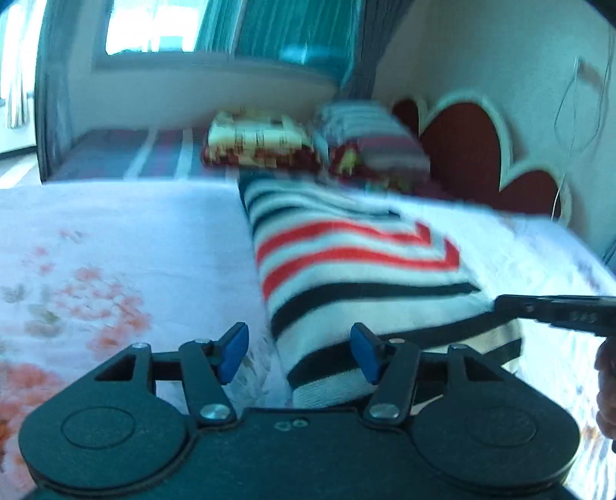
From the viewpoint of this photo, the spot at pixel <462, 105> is 119 cm away.
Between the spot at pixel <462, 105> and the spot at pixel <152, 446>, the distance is 171 cm.
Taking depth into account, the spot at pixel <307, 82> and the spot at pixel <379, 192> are 92 cm apart.
